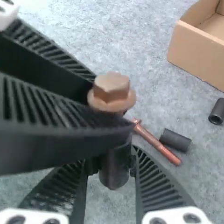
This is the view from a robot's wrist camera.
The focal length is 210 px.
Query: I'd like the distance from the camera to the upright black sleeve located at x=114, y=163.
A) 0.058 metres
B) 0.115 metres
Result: B
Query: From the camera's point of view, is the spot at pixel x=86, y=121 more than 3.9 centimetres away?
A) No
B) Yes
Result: B
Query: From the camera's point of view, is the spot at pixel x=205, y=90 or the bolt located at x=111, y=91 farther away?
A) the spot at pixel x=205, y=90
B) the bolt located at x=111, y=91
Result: A
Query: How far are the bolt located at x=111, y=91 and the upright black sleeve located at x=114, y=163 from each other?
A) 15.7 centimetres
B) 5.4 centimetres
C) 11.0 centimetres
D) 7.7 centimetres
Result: B
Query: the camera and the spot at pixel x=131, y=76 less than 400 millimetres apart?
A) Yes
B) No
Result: A
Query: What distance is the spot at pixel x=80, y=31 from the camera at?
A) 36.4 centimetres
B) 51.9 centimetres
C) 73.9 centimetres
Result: A
